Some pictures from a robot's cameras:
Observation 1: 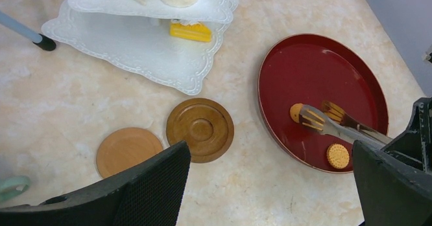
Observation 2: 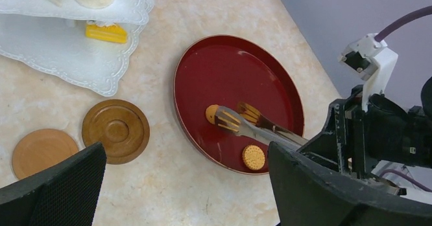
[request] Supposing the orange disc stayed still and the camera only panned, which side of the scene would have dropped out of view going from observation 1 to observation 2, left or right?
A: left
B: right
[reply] A
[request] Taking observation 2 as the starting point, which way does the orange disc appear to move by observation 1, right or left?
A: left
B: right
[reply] B
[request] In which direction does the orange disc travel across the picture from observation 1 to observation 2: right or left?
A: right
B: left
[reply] B
